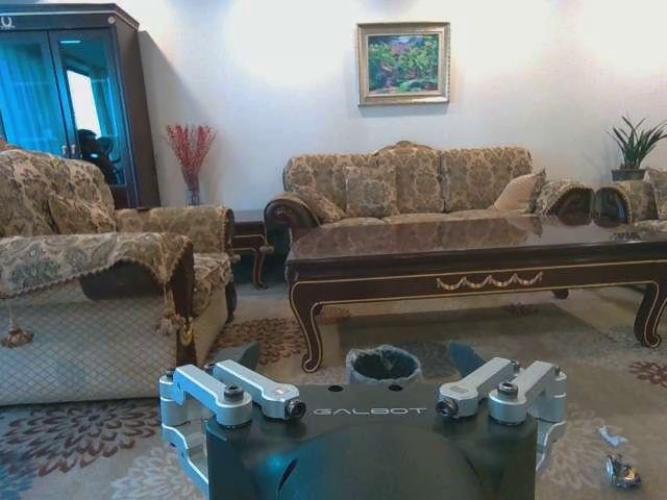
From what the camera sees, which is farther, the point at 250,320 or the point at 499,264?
the point at 250,320

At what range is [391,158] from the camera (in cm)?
339.9

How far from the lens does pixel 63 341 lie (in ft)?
4.87

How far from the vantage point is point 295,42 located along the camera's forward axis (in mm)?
3414

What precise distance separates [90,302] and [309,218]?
63.91 inches

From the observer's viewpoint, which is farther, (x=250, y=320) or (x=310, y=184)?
(x=310, y=184)

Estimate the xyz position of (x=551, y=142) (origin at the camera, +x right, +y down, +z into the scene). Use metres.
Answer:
(1.954, -1.026, 3.682)

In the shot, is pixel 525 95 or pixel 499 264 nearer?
pixel 499 264

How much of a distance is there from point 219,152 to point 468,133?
220.0 cm

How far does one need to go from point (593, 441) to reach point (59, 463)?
1671 mm

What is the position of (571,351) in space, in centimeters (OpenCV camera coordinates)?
(106.6, 43.3, 183.9)

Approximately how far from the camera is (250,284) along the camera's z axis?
10.288ft

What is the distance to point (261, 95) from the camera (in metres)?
3.49

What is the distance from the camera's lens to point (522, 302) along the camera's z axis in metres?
2.48

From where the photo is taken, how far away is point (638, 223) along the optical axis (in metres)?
2.46

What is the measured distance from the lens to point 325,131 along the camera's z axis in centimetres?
358.0

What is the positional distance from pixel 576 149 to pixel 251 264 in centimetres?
307.1

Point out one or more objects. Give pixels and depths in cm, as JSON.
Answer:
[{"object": "small shiny scrap", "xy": [621, 473], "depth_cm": 108.7}, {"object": "black trash bin", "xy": [385, 365], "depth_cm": 137.3}]
